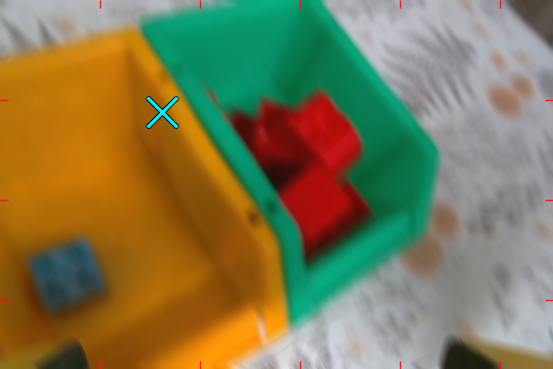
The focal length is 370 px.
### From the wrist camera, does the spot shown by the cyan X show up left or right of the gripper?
left

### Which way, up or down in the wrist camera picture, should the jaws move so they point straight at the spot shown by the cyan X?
up

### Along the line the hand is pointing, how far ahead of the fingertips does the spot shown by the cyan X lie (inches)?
5.0

